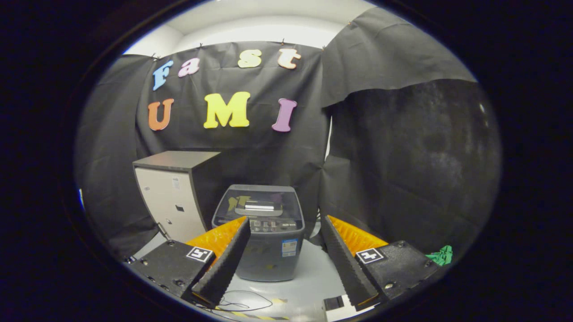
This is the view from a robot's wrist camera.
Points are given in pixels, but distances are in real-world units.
What is the direct line distance between the spot at pixel <244, 117> and the spot at pixel <209, 83>?
=> 49.0 cm
Looking at this photo, what's the depth of the spot at pixel <250, 83>?
=> 96.2 cm
Has the spot at pixel <311, 100> got more than 74 cm of space between it and the camera? Answer yes or no.
=> yes
Along the viewing direction, how far away is the spot at pixel <244, 117>?
=> 104.2 cm
